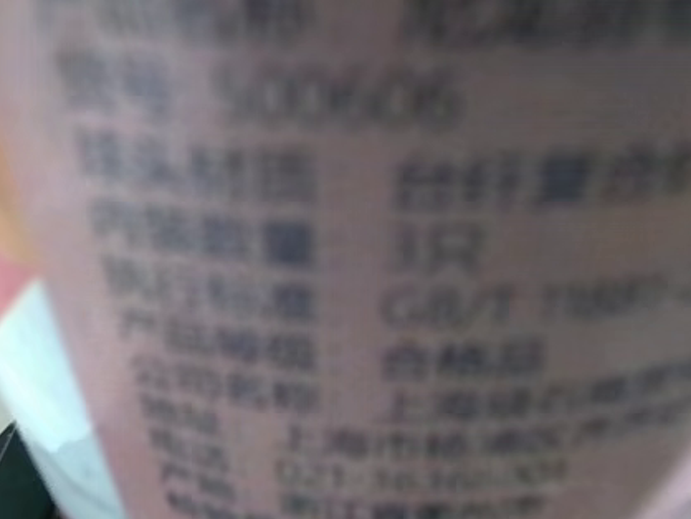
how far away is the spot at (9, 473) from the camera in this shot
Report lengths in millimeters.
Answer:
62 millimeters.
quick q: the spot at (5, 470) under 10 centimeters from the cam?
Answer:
Yes
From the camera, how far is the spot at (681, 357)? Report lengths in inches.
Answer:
2.0 inches from the camera.
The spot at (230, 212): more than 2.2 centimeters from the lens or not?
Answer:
Yes
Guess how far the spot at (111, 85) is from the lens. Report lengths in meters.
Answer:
0.040 meters or so.
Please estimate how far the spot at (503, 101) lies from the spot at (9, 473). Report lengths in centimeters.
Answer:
They're about 5.7 centimeters apart.
